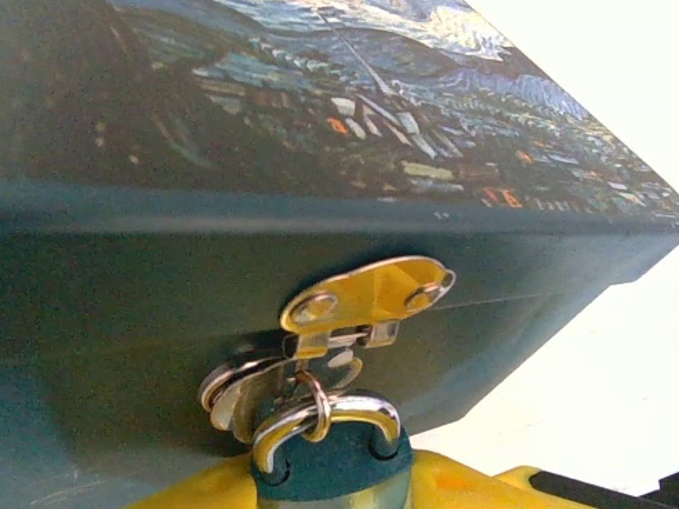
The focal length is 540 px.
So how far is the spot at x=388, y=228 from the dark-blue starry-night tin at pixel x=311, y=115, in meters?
0.018 meters
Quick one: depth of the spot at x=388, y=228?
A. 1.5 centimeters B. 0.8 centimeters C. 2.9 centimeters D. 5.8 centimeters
D.
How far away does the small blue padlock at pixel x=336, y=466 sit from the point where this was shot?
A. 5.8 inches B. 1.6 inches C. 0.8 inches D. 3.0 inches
D.
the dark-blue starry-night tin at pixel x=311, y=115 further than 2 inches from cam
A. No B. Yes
B.
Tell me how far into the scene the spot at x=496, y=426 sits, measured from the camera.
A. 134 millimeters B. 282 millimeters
B.
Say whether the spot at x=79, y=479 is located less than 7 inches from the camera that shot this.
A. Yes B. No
A.
